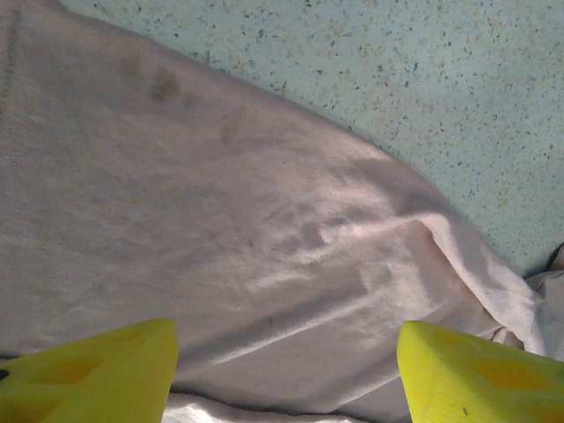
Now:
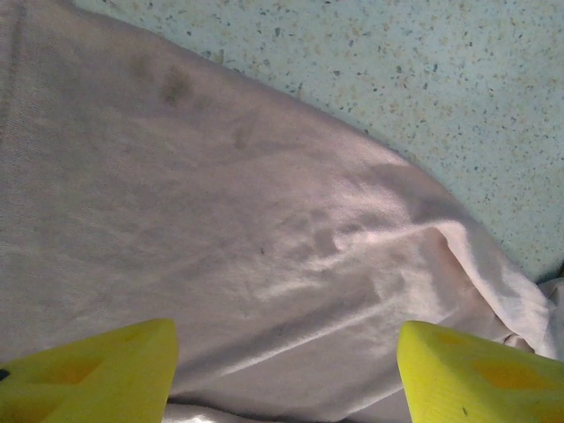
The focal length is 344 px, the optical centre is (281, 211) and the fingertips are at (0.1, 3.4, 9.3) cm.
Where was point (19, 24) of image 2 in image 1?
[15, 27]
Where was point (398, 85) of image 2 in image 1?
[380, 84]
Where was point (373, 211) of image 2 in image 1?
[358, 205]
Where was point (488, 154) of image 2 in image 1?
[471, 150]
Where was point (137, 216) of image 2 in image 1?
[129, 209]
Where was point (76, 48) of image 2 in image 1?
[69, 50]
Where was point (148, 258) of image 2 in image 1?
[140, 250]
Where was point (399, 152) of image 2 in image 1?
[383, 148]
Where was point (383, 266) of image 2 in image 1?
[370, 259]
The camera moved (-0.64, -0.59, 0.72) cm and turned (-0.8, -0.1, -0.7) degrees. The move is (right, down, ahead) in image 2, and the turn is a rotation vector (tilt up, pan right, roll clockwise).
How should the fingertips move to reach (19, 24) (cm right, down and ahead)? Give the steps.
Same point in image 1: (15, 27)
Lens distortion: small
With the camera's turn undone = (15, 27) rotated by (0.8, 0.1, 0.7) degrees = (16, 18)
Disparity in y = 18 - 24 = -6 px, too small to triangulate
Estimated depth: about 11.4 cm
Right of the camera: about -8.8 cm
Down from the camera: about -6.3 cm
Offset = (right, down, depth) - fingertips = (-8.8, -6.3, 11.4) - (0.1, 3.4, 9.3) = (-8.9, -9.7, 2.1) cm
Would the fingertips close on that exact spot? no
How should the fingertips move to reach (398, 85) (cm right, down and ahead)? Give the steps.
Same point in image 1: (380, 84)
Lens distortion: small
With the camera's turn undone = (380, 84) rotated by (0.8, 0.1, 0.7) degrees = (383, 80)
Disparity in x = 383 - 398 = -15 px
Pixels from centre = 383 - 281 = 102 px
Depth = (focal length * move right - pixels from centre * move ahead) / disparity = (344 * (-0.64) - 102 * 0.72) / (-15) = (-220.16 - 73.44) / (-15) = -293.6 / (-15) = 19.6 cm
Right of the camera = (x - centre x) * depth / focal length = (398 - 281) * 19.6 / 344 = 6.7 cm
Down from the camera = (y - centre y) * depth / focal length = (85 - 211) * 19.6 / 344 = -7.2 cm
Offset = (right, down, depth) - fingertips = (6.7, -7.2, 19.6) - (0.1, 3.4, 9.3) = (6.6, -10.6, 10.3) cm
Would the fingertips close on that exact spot? no
